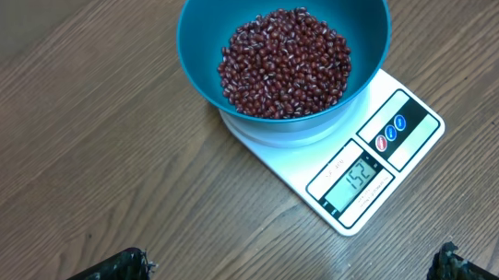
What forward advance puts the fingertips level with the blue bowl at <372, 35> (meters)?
Looks like 0.208 meters.
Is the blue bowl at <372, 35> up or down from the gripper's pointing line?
You'd move up.
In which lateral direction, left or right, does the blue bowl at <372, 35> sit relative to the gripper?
Confirmed: right.
